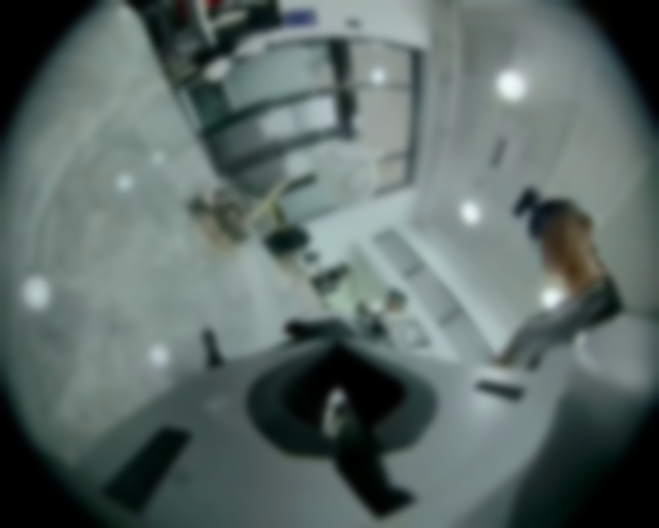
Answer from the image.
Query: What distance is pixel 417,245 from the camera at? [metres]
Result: Roughly 4.17 m from the viewpoint.
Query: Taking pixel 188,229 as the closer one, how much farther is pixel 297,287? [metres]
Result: Around 1.47 m deeper.
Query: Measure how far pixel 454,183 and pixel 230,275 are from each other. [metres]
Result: The distance is about 4.62 m.
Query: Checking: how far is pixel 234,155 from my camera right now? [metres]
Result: Somewhere near 2.06 m.
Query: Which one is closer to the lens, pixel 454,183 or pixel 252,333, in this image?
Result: Pixel 252,333 is in front.
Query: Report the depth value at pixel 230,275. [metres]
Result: I'd estimate 0.27 m.
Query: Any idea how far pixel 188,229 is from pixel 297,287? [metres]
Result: It's about 1.51 m.
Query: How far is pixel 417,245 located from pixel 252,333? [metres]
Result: roughly 4.74 m
